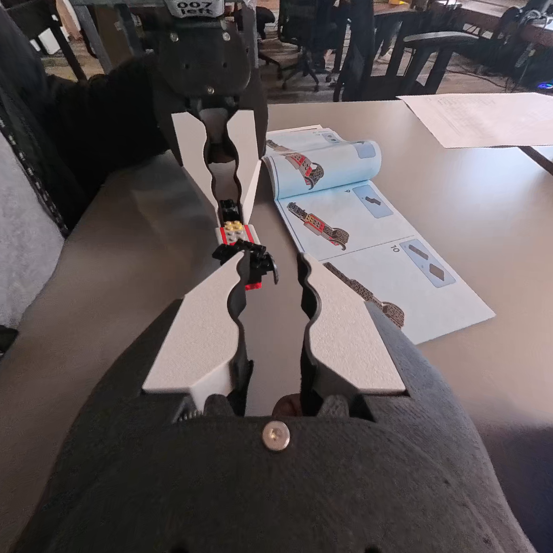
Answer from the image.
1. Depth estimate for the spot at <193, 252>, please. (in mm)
233 mm
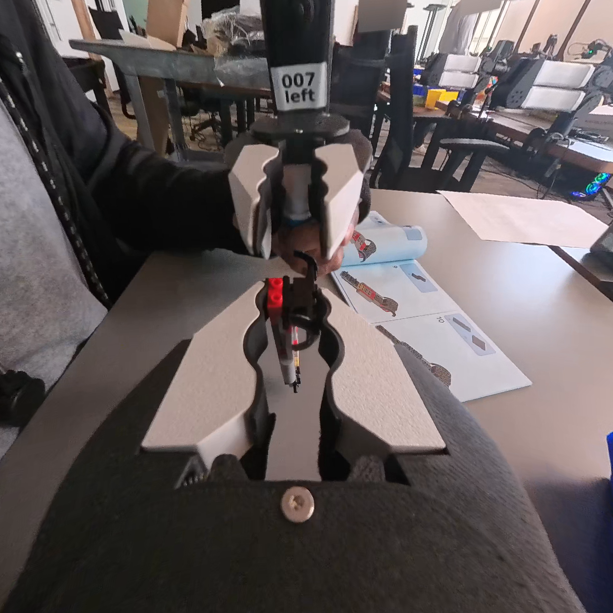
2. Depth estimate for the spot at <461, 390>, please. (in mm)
241 mm
